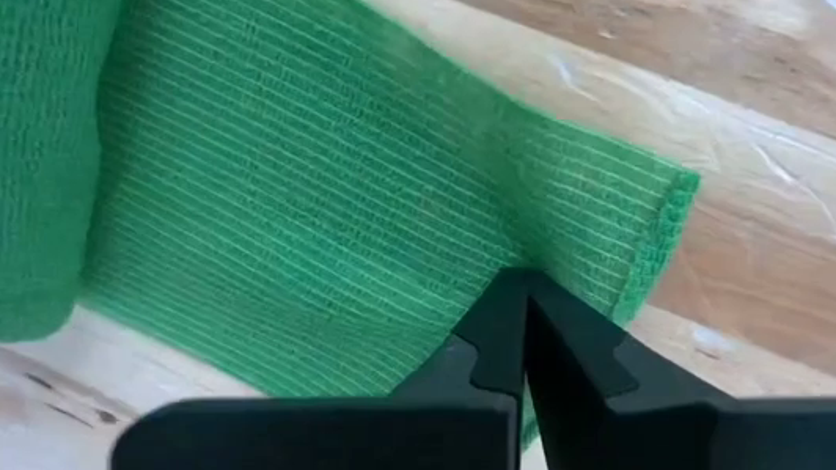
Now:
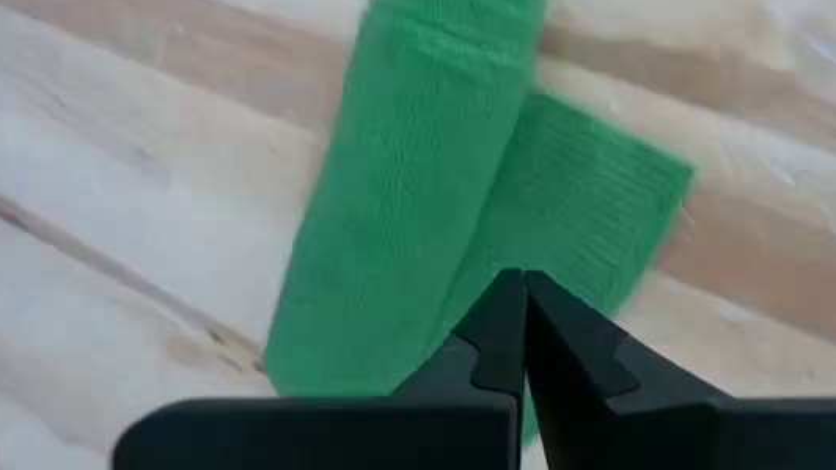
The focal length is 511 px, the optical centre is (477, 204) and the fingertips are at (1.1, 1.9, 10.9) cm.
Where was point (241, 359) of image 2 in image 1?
[79, 409]
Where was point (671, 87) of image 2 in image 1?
[644, 53]
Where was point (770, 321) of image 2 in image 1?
[755, 350]
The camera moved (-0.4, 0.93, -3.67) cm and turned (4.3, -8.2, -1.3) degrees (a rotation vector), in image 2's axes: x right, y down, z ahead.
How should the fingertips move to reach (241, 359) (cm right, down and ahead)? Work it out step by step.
In image 1: (79, 409)
Lens distortion: small
Without the rotation = (79, 409) rotated by (-4.3, 8.2, 1.3) degrees = (171, 425)
Disparity in x = 171 − 241 = -70 px
Pixels from centre = 171 − 477 = -306 px
Depth = (focal length × move right − pixels from centre × move ahead) ÷ disparity = (511 × (-0.4) − (-306) × (-3.67)) ÷ (-70) = (-204.4 − 1123.02) ÷ (-70) = -1327.42 ÷ (-70) = 19.0 cm
Right of the camera = (x − centre x) × depth ÷ focal length = (241 − 477) × 19.0 ÷ 511 = -8.8 cm
Down from the camera = (y − centre y) × depth ÷ focal length = (359 − 204) × 19.0 ÷ 511 = 5.8 cm
Offset = (right, down, depth) − fingertips = (-8.8, 5.8, 19.0) − (1.1, 1.9, 10.9) = (-9.9, 3.9, 8.1) cm
Between the fingers? no
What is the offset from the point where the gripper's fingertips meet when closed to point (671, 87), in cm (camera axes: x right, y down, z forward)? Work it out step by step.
In image 1: (644, 53)
Lens distortion: small
Without the rotation = (644, 53) rotated by (-4.3, 8.2, 1.3) degrees = (728, 91)
Disparity in x = 728 − 671 = 57 px
Pixels from centre = 728 − 477 = 251 px
Depth = (focal length × move right − pixels from centre × move ahead) ÷ disparity = (511 × (-0.4) − 251 × (-3.67)) ÷ 57 = (-204.4 − (-921.17)) ÷ 57 = 716.77 ÷ 57 = 12.6 cm
Right of the camera = (x − centre x) × depth ÷ focal length = (671 − 477) × 12.6 ÷ 511 = 4.8 cm
Down from the camera = (y − centre y) × depth ÷ focal length = (87 − 204) × 12.6 ÷ 511 = -2.9 cm
Offset = (right, down, depth) − fingertips = (4.8, -2.9, 12.6) − (1.1, 1.9, 10.9) = (3.7, -4.8, 1.7) cm
Between the fingers? no
